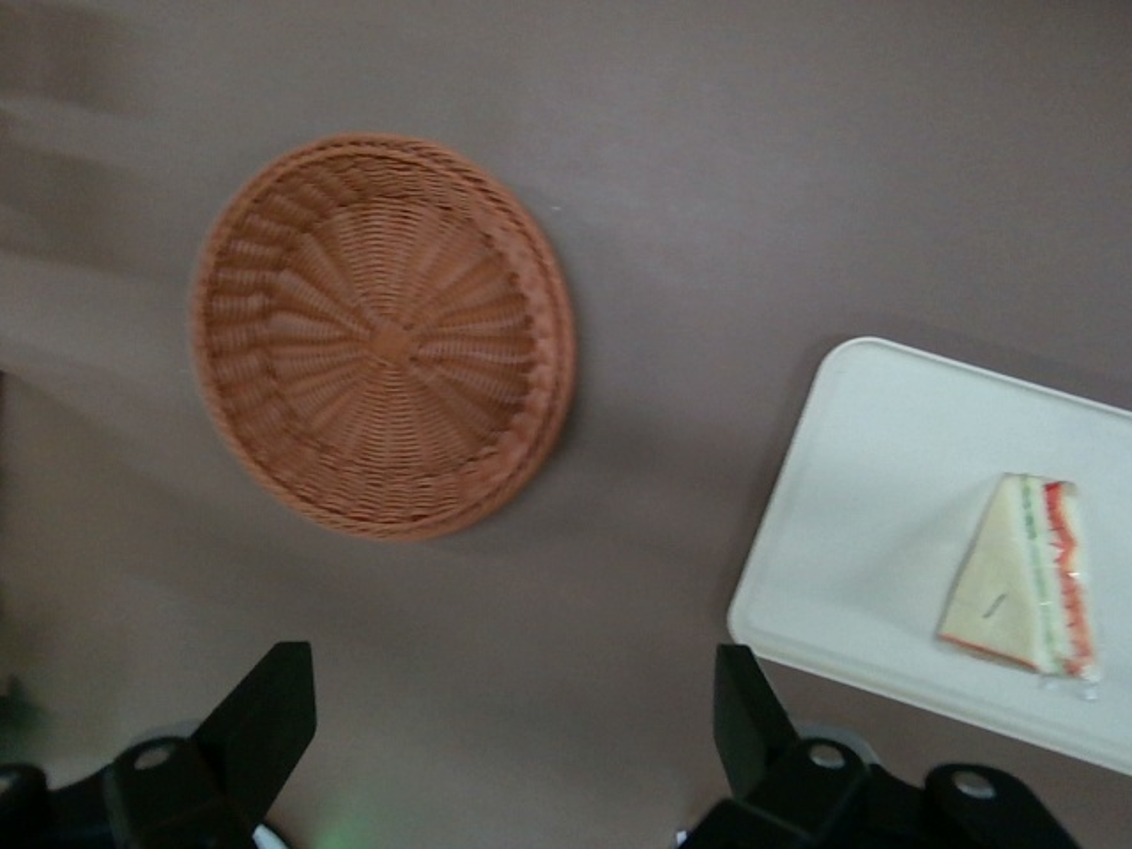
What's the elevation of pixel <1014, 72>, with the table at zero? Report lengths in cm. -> 0.0
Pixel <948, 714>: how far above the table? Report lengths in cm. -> 0.0
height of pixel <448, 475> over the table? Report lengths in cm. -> 1.8
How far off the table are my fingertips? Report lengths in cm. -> 38.1
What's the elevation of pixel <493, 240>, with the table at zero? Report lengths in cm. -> 1.8
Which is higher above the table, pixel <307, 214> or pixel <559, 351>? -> pixel <559, 351>
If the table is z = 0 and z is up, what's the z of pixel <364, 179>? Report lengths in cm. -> 2.9
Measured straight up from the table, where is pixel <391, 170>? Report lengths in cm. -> 4.1
